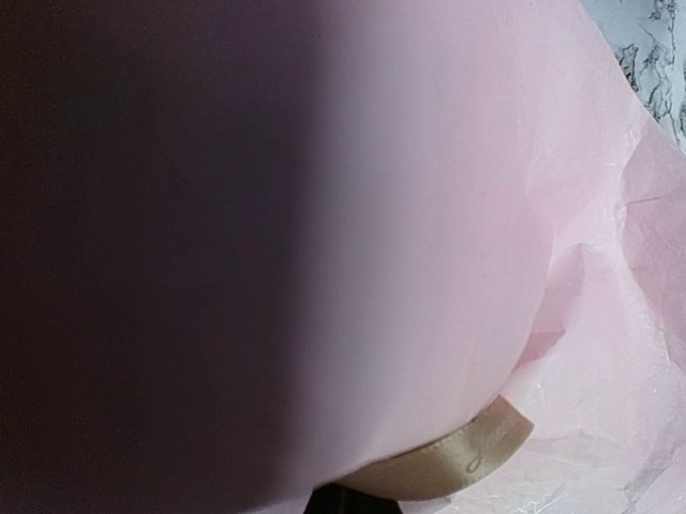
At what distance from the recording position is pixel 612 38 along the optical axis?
125 mm

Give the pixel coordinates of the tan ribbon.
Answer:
(472, 452)

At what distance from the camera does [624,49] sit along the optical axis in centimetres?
12.6

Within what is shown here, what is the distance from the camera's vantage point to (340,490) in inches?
2.58

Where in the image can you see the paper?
(429, 214)
